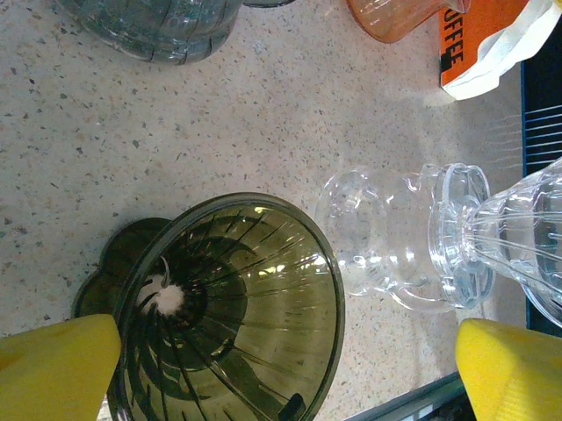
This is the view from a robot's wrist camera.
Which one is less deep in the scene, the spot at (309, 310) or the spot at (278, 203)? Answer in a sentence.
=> Out of the spot at (309, 310) and the spot at (278, 203), closest to the camera is the spot at (278, 203).
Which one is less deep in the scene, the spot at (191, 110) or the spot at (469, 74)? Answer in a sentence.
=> Out of the spot at (191, 110) and the spot at (469, 74), closest to the camera is the spot at (191, 110).
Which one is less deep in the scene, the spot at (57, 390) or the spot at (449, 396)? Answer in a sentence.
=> Out of the spot at (57, 390) and the spot at (449, 396), closest to the camera is the spot at (57, 390).
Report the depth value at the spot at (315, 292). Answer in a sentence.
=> The distance from the camera to the spot at (315, 292) is 0.165 m.
